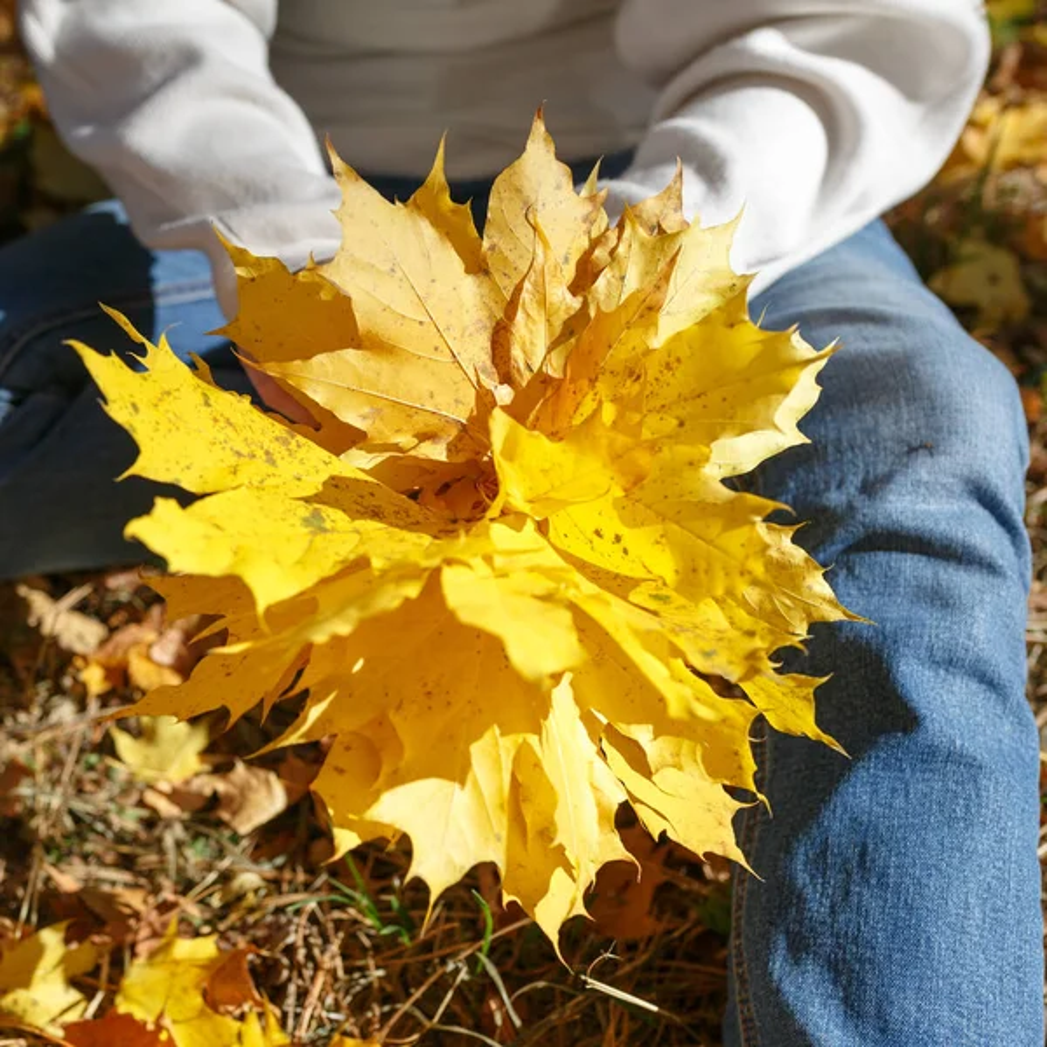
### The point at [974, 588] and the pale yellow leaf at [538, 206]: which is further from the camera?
The point at [974, 588]

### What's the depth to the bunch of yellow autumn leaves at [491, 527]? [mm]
518 millimeters

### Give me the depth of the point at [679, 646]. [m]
0.514 meters

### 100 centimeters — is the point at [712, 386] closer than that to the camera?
Yes

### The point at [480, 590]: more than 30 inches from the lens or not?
No

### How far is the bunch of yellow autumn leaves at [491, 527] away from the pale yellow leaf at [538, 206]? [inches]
5.7 inches

